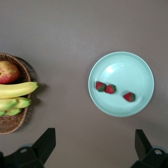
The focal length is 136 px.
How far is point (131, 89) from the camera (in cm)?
43.0
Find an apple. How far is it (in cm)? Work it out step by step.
Location: (4, 71)
Edge pixels: (5, 61), (5, 83)
Size in pixels = 83 - 61 = 22 px
True size ≈ 6.9 cm
Distance = focal length × true size / size in pixels = 136 × 6.9 / 22 = 42.7 cm
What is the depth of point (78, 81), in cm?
45.1
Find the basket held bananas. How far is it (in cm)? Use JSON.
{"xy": [12, 89], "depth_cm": 39.5}
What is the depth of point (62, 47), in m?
0.44
